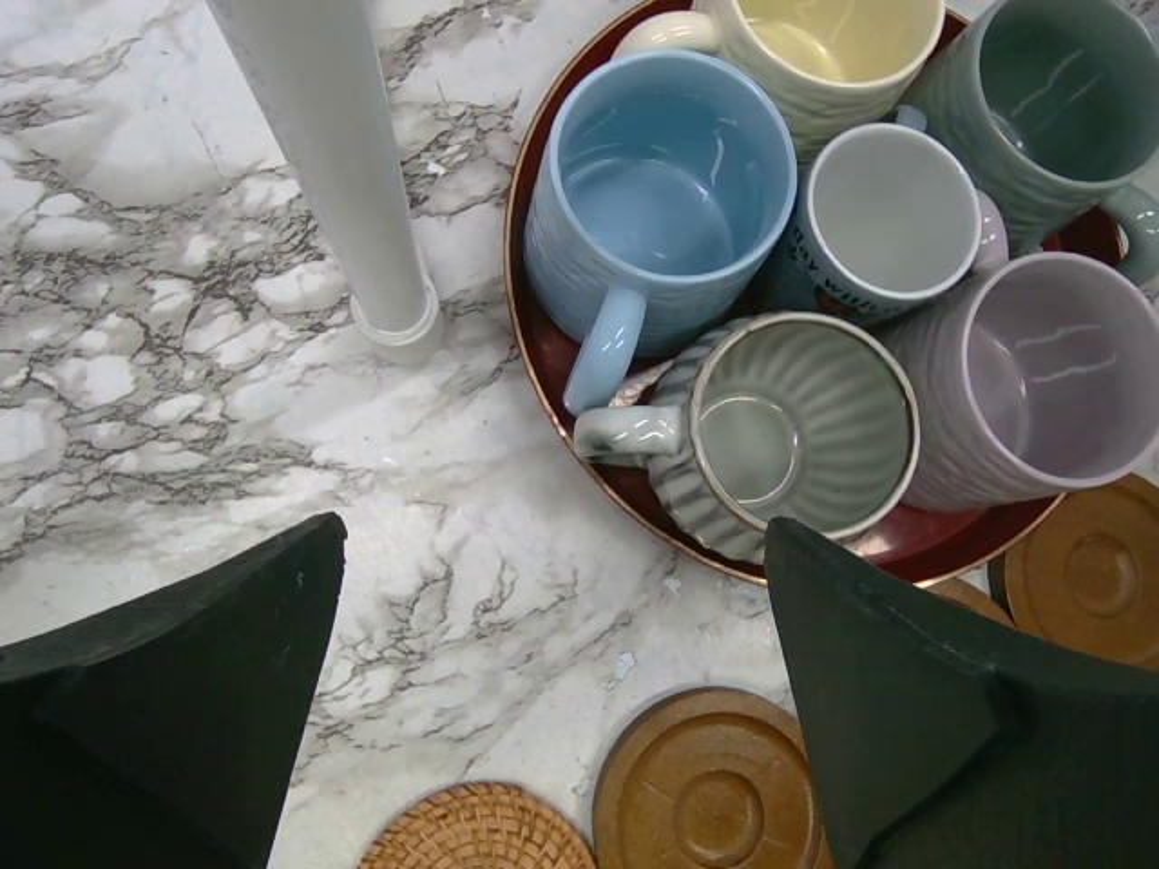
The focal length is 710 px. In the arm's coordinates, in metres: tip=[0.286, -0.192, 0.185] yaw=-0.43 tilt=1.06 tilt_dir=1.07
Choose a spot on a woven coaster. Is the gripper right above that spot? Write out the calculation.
Woven coaster: pixel (489, 824)
Where the gripper would land: (519, 553)
Offset right in the image ≈ -0.010 m
Offset up in the image ≈ -0.112 m
Image right, in the arm's axes = (cos(yaw), sin(yaw)) = (cos(-0.43), sin(-0.43)) = (0.909, -0.417)
Image up, in the arm's axes = (-sin(yaw), cos(yaw)) = (0.417, 0.909)
Move = offset right × image right + offset up × image up = -0.010 × (0.909, -0.417) + (-0.112) × (0.417, 0.909) = (-0.056, -0.098) m
Target = tip + move = (0.286, -0.192) + (-0.056, -0.098) = (0.230, -0.290) m
Length of the move = √((-0.056)² + (-0.098)²) = 0.113 m
Lined up (within 0.02 m)? 0.113 ≥ 0.02, so no
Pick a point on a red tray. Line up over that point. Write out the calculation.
Red tray: pixel (924, 547)
Where the gripper would land: (519, 553)
Offset right in the image ≈ 0.189 m
Offset up in the image ≈ 0.002 m
Image right, in the arm's axes = (cos(yaw), sin(yaw)) = (cos(-0.43), sin(-0.43)) = (0.909, -0.417)
Image up, in the arm's axes = (-sin(yaw), cos(yaw)) = (0.417, 0.909)
Move = offset right × image right + offset up × image up = 0.189 × (0.909, -0.417) + 0.002 × (0.417, 0.909) = (0.173, -0.077) m
Target = tip + move = (0.286, -0.192) + (0.173, -0.077) = (0.459, -0.269) m
Length of the move = √(0.173² + (-0.077)²) = 0.189 m
Already lined up (within 0.02 m)? 0.189 ≥ 0.02, so no
